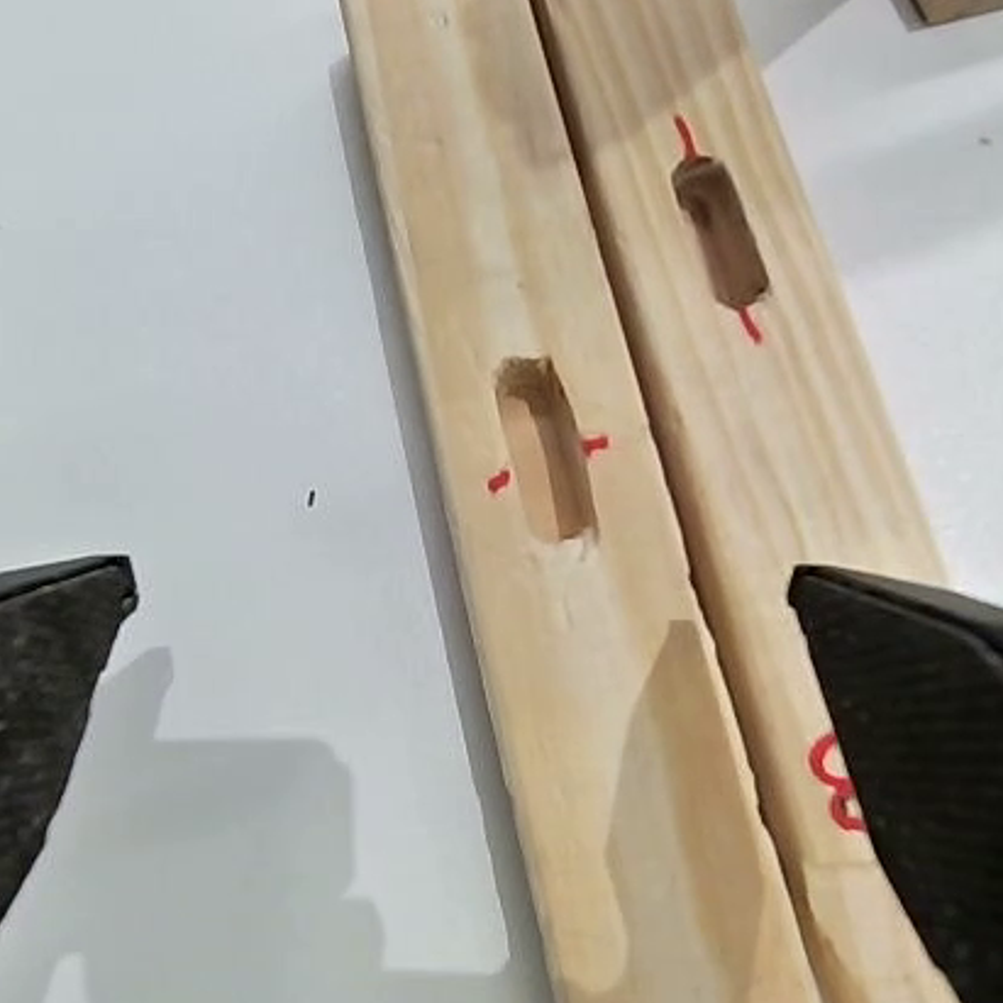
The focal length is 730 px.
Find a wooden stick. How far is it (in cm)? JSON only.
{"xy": [686, 992], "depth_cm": 10.6}
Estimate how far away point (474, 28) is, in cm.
14.8
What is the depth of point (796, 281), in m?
0.130
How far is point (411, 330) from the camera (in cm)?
13.8
